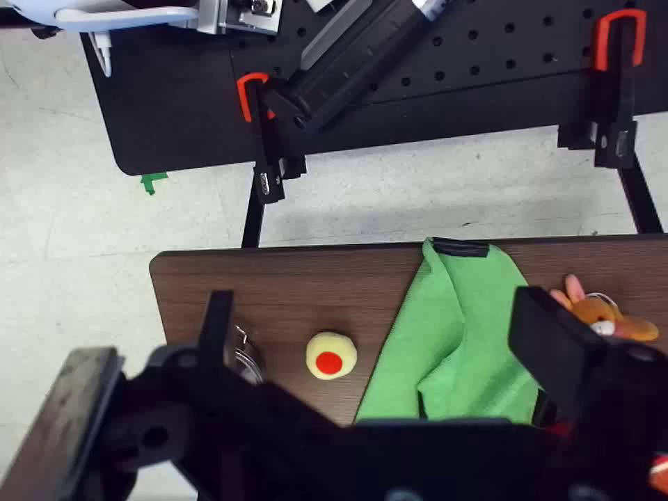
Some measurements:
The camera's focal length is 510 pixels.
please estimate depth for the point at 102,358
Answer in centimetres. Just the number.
10.7
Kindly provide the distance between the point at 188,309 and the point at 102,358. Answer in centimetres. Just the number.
46.6
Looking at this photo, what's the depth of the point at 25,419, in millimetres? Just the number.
1639
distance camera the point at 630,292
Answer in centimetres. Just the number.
47.8
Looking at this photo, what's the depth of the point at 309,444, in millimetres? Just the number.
81
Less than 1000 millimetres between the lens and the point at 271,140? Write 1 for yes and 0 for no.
1
